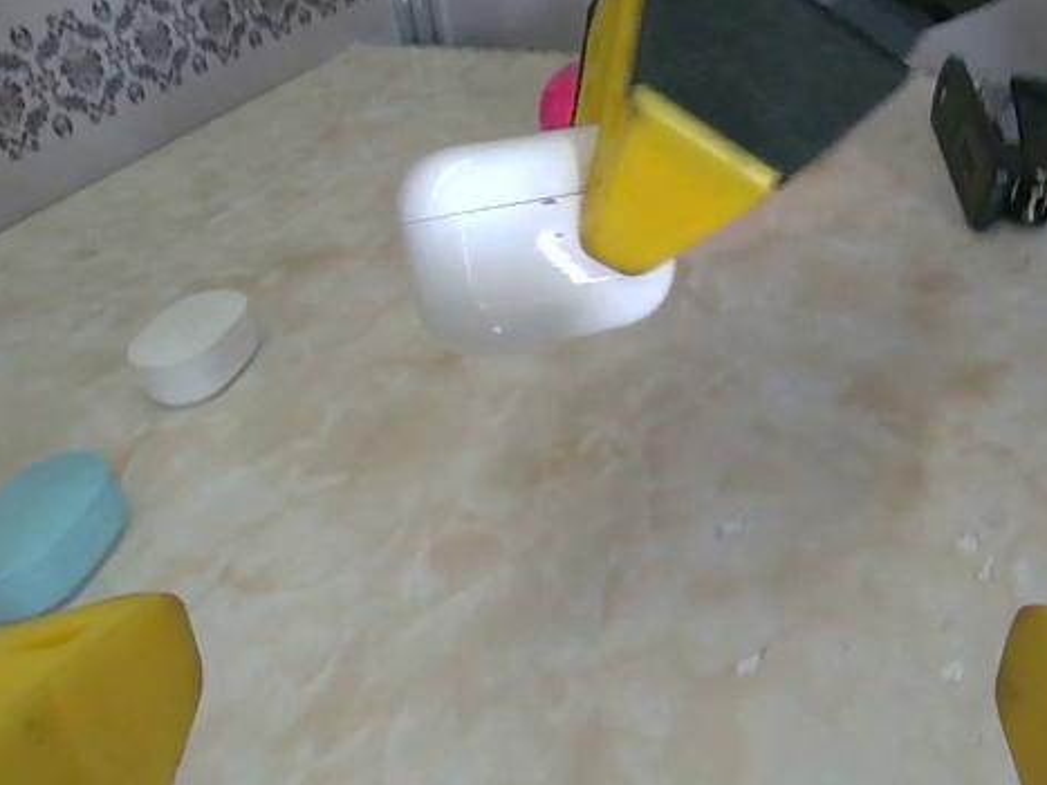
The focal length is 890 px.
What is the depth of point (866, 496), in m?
0.294
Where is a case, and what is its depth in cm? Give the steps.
Position in the image: (505, 243)
Opposite edges: (514, 141), (558, 340)
Size in pixels = √((558 − 514)² + (340 − 141)²) = 204 px
Physical size ≈ 4.3 cm
Depth = focal length × physical size / size in pixels = 890 × 4.3 / 204 = 18.8 cm
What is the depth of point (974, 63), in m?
0.671
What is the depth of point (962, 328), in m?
0.364
